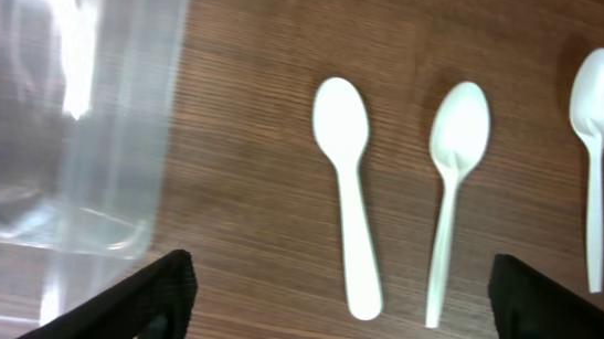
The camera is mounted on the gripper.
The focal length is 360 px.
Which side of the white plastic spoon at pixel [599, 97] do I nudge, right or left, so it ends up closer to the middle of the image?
Right
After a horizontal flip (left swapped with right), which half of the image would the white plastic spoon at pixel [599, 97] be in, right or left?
Left
